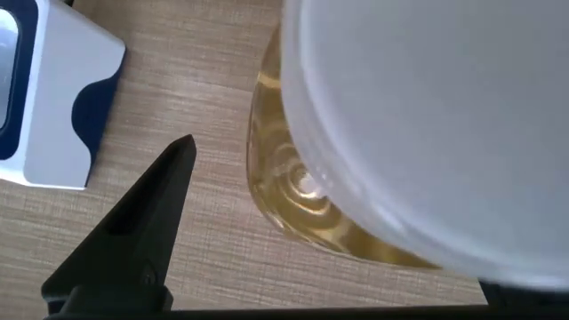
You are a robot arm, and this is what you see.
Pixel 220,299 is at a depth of 0.189m.
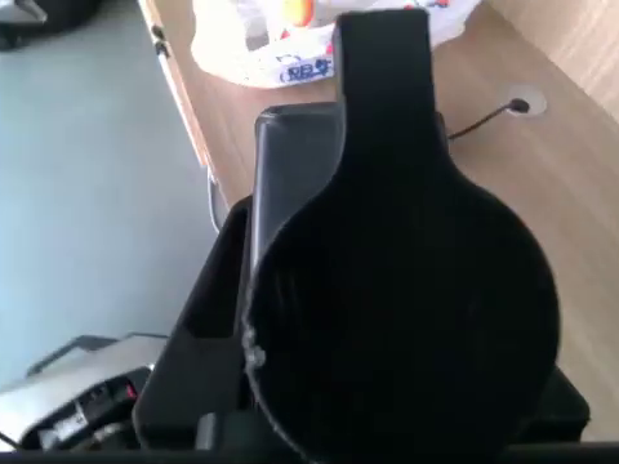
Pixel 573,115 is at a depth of 0.561m.
